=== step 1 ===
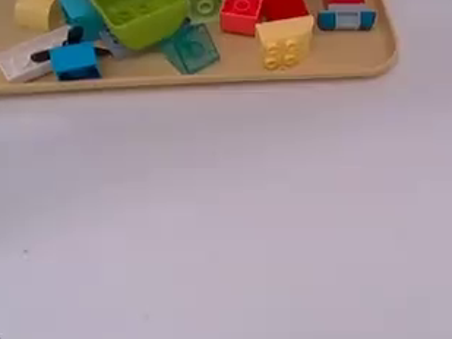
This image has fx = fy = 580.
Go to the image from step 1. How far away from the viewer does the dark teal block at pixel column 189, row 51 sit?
The depth is 46.1 centimetres.
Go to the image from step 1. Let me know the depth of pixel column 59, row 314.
The camera is 35.6 centimetres from pixel column 59, row 314.
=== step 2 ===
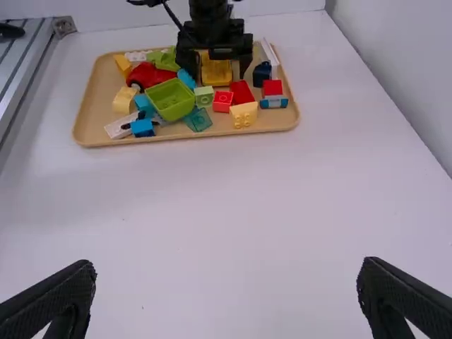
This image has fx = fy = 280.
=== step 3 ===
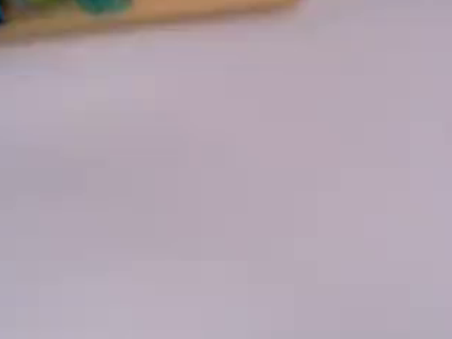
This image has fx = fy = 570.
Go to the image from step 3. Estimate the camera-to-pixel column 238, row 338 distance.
The camera is 32.8 centimetres from pixel column 238, row 338.
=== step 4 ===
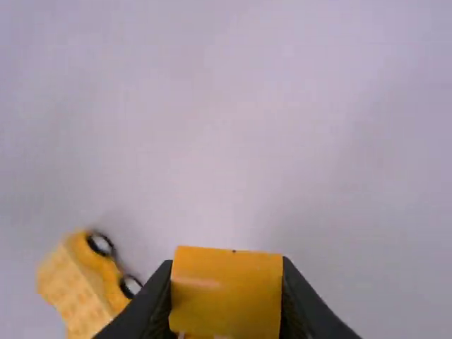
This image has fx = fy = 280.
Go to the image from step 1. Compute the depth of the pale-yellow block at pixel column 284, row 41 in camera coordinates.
Somewhere near 44.2 centimetres.
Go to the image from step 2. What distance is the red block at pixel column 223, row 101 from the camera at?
46.9 centimetres from the camera.
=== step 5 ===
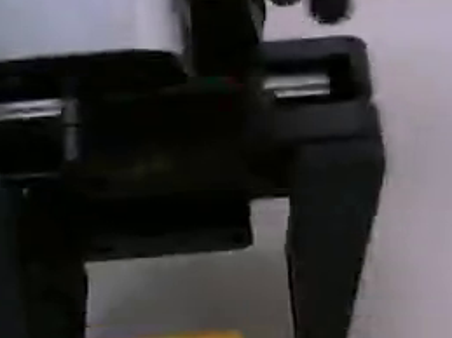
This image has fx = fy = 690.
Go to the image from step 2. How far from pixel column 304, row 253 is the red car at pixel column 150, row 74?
40.6 centimetres or so.
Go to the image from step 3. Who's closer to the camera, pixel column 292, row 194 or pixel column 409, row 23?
It's pixel column 292, row 194.
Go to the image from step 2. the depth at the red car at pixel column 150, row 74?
It's roughly 51.0 centimetres from the lens.
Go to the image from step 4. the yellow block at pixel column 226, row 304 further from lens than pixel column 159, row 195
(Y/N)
N.
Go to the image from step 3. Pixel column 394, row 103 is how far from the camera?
41.1 centimetres, roughly.
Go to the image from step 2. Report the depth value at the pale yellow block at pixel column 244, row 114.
It's about 44.3 centimetres away.
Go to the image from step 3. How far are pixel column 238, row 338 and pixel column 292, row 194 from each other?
That's roughly 9.8 centimetres.
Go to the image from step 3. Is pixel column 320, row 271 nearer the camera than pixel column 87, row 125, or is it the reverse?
Closer: pixel column 320, row 271
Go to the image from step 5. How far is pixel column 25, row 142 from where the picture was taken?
Close to 15.6 centimetres.
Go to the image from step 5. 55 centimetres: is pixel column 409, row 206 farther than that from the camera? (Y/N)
N.
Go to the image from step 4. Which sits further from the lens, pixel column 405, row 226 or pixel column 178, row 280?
Looks like pixel column 405, row 226.
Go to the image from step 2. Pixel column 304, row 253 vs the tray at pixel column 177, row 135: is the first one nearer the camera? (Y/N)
Y.
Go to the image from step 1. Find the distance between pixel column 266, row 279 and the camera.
The depth is 36.4 centimetres.
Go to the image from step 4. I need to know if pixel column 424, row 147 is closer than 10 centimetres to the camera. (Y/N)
N.
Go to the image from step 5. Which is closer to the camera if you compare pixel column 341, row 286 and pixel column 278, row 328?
Pixel column 341, row 286 is closer.
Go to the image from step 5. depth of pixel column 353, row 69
Close to 15.9 centimetres.
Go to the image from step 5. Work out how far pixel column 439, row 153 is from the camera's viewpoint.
26.7 centimetres from the camera.
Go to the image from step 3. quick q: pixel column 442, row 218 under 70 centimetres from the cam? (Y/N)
Y.
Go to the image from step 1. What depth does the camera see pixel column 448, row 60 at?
Depth: 46.6 centimetres.
